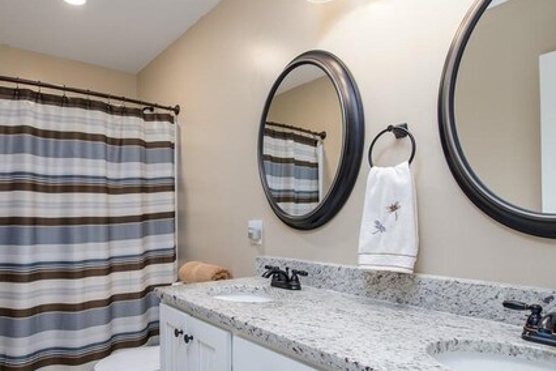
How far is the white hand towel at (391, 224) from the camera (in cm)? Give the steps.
Endpoints: (389, 166), (389, 271)
Physical size ≈ 35.3 cm
Apparent size = 271 - 166 = 105 px
Focal length ≈ 370 px
Distance from the camera = focal length · physical size / apparent size = 370 · 35.3 / 105 = 124.4 cm
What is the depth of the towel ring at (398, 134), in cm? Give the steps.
Endpoints: (368, 146), (416, 146)
Physical size ≈ 16.5 cm
Apparent size = 416 - 368 = 48 px
Distance from the camera = focal length · physical size / apparent size = 370 · 16.5 / 48 = 127.2 cm
